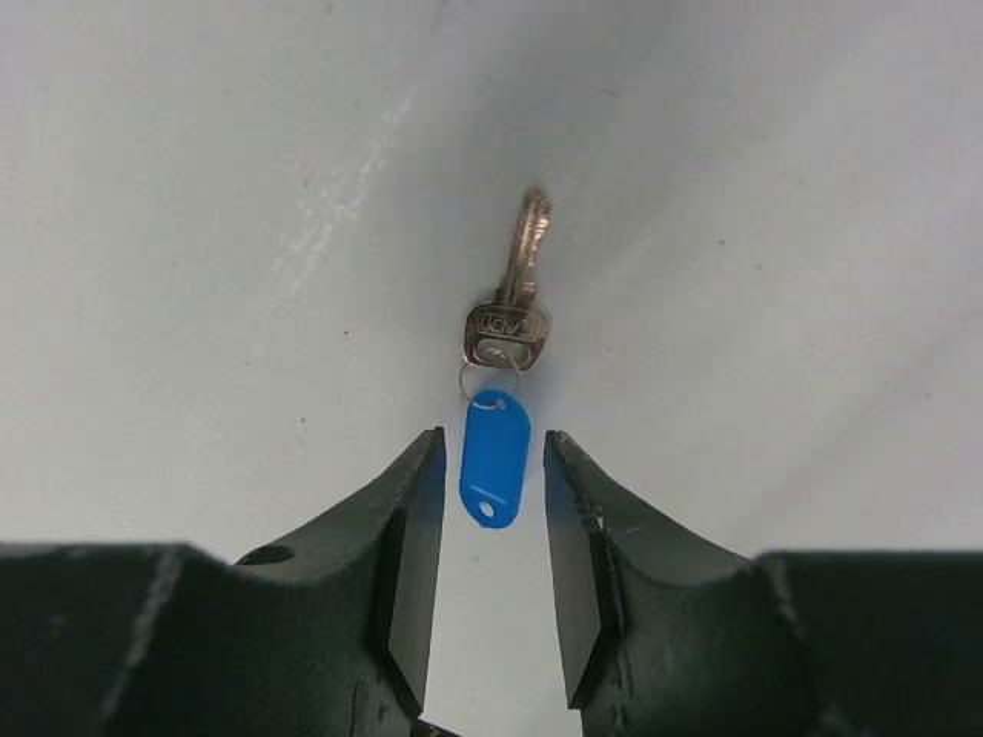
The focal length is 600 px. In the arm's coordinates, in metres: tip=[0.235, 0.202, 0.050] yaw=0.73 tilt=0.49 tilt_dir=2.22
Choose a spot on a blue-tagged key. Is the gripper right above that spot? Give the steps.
Blue-tagged key: at (496, 430)
Spot straight below the gripper: (490, 387)
Gap right in the picture ~ 0.001 m
Gap up in the picture ~ -0.012 m
Picture right, in the arm's axes = (cos(yaw), sin(yaw)) = (cos(0.73), sin(0.73)) = (0.745, 0.667)
Picture up, in the arm's axes = (-sin(yaw), cos(yaw)) = (-0.667, 0.745)
Move = gap right * picture right + gap up * picture up = 0.001 * (0.745, 0.667) + (-0.012) * (-0.667, 0.745) = (0.009, -0.008) m
Target = tip + move = (0.235, 0.202) + (0.009, -0.008) = (0.244, 0.194) m
Length of the move = sqrt(0.009**2 + (-0.008)**2) = 0.012 m
Lined up (within 0.02 m)? 0.012 < 0.02, so yes
